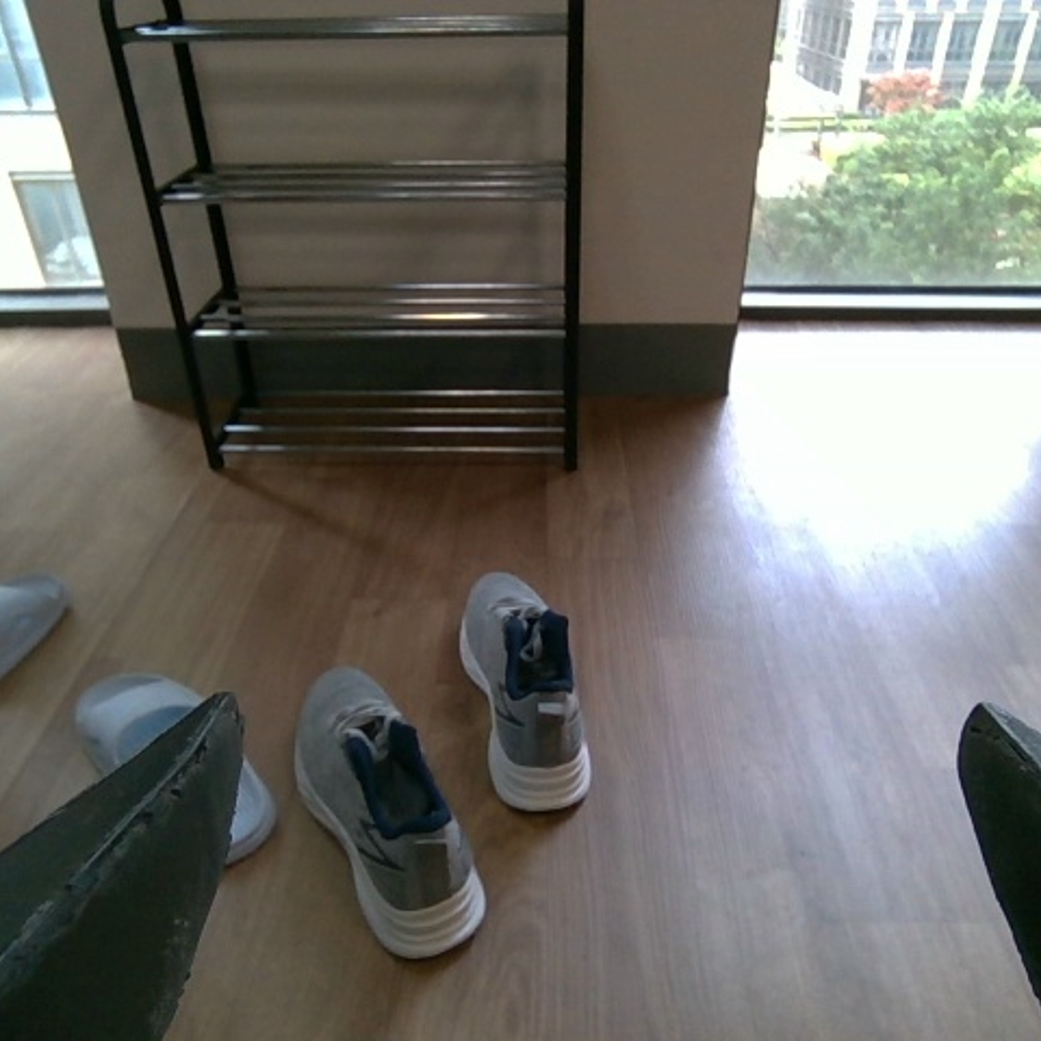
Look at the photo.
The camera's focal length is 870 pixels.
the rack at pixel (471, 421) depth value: 133 cm
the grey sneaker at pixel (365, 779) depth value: 57 cm
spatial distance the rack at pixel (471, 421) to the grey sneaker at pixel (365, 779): 82 cm
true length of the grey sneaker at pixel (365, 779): 22 cm
